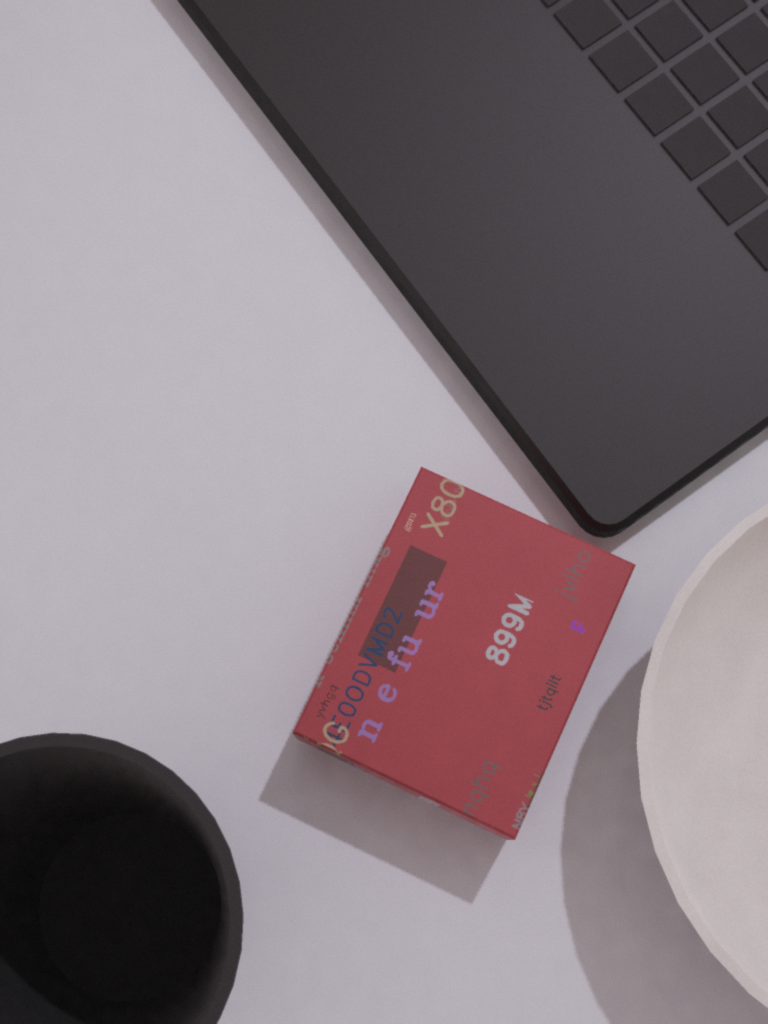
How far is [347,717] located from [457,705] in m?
0.03

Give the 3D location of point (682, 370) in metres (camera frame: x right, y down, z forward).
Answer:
(0.092, -0.044, 0.436)

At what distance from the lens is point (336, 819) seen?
416 mm

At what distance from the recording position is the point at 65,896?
0.41 meters

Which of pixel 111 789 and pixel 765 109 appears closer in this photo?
pixel 111 789

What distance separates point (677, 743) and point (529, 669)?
0.155 ft

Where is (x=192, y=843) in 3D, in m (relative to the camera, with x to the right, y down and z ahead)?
(-0.056, 0.097, 0.410)

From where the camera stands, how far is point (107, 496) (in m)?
0.44

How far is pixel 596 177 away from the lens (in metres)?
0.45

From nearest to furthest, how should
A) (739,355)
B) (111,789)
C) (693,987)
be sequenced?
(111,789) < (693,987) < (739,355)

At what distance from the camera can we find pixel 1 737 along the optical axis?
420 millimetres

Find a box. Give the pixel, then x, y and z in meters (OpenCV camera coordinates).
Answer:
(465, 653), at (0.023, 0.040, 0.400)

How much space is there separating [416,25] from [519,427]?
0.14 meters

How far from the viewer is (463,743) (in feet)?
1.29

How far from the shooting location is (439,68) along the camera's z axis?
459 millimetres

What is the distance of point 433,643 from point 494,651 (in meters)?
0.02

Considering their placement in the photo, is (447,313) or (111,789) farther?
(447,313)

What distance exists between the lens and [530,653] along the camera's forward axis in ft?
1.31
